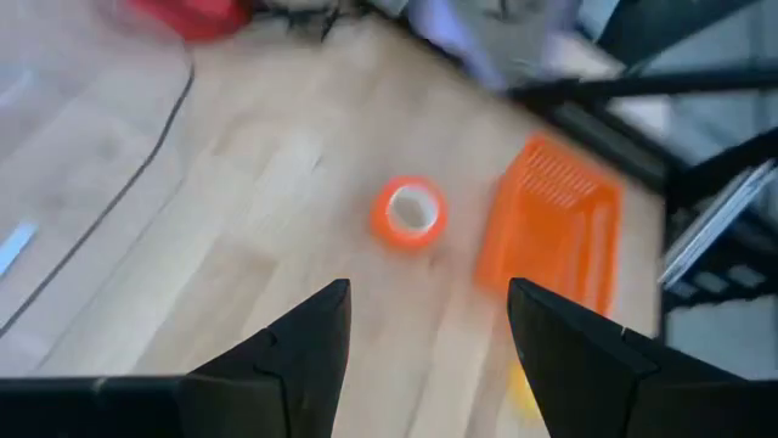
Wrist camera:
In gripper-forward terms, how far away is the tape roll at <409, 208> from the tips?
a: 0.221 m
b: 0.325 m
Answer:
a
am I lined up on the tape roll at <409, 208> to within 0.02 m
a: No
b: Yes
Answer:
a
